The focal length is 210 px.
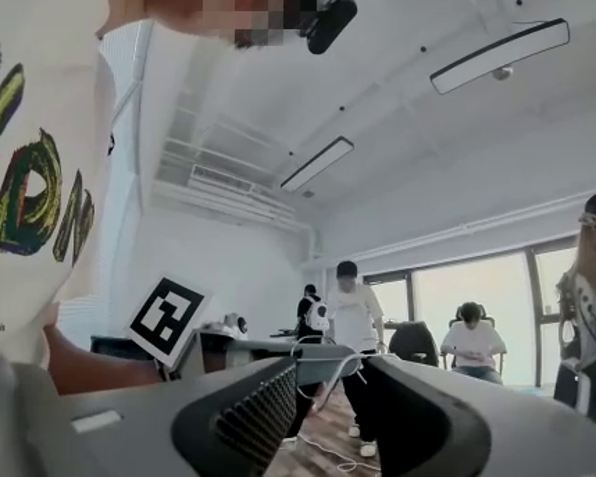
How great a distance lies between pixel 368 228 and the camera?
3450mm

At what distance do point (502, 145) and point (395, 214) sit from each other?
1868 millimetres

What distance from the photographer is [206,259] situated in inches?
144.57

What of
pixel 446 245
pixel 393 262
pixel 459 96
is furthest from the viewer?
pixel 393 262

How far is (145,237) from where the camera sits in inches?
132.29

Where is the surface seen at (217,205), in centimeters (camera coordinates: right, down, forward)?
(-144.4, -60.0, 374.4)

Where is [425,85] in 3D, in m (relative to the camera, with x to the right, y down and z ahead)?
(1.379, -1.812, 1.867)

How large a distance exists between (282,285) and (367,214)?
2.14 metres

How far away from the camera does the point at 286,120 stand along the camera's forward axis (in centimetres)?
270.4

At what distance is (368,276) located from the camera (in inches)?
144.25

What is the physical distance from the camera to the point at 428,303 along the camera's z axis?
2743 mm

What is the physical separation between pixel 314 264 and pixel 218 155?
8.587 feet

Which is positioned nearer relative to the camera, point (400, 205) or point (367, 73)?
point (367, 73)

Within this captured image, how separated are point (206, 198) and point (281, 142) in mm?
1605

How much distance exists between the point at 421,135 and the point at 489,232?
1.64 meters

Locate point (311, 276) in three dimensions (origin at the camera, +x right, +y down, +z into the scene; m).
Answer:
(0.285, 0.798, 4.419)

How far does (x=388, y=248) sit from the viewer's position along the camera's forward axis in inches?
120.51

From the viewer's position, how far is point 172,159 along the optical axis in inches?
131.18

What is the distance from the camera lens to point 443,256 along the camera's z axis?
2513mm

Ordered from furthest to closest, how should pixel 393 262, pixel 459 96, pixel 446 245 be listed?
pixel 393 262
pixel 446 245
pixel 459 96

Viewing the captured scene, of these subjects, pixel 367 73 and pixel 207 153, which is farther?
pixel 207 153

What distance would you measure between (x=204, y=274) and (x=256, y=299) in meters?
1.02
